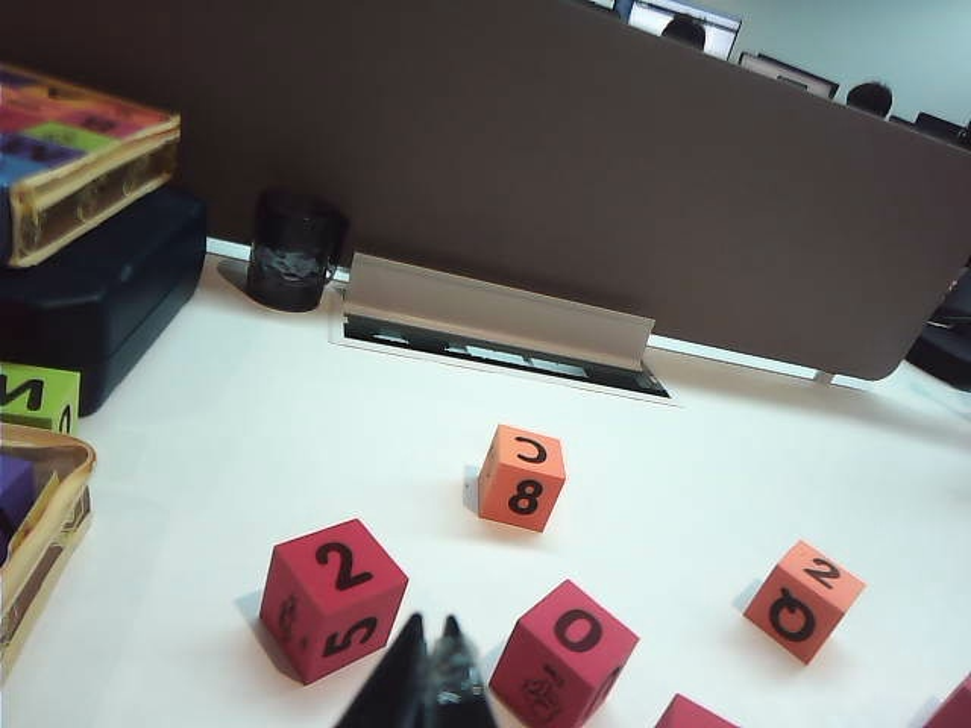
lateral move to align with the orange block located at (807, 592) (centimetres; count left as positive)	-21.3
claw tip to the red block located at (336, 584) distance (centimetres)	26.5
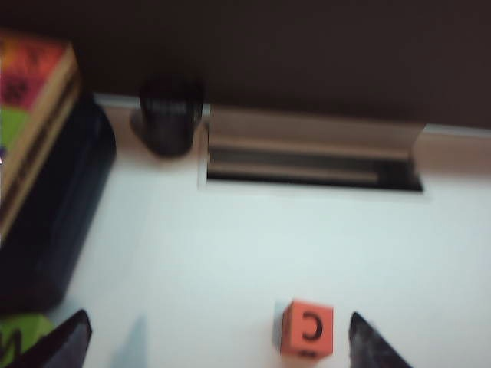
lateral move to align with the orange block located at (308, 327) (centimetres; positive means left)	-7.2
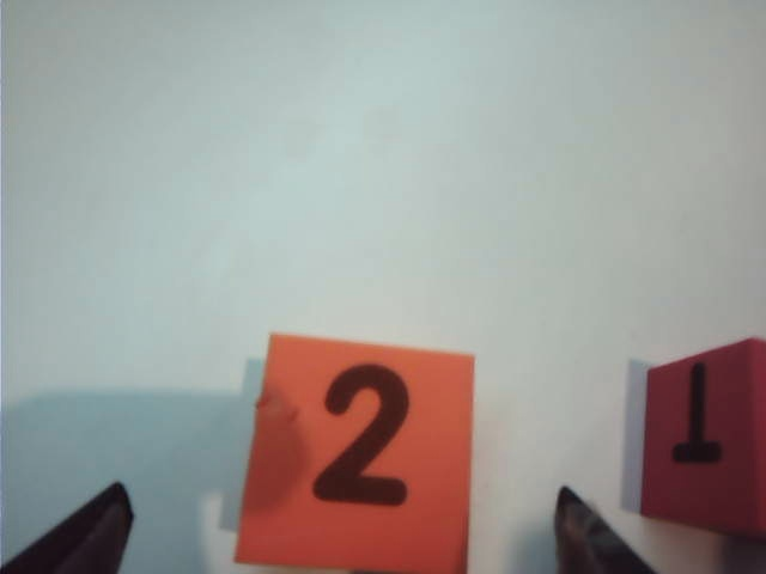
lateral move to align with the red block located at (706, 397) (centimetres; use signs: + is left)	-10.1
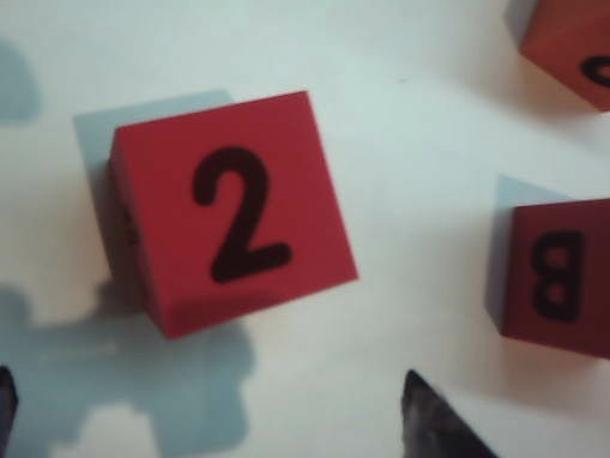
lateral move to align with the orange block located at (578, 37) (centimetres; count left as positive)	-12.8
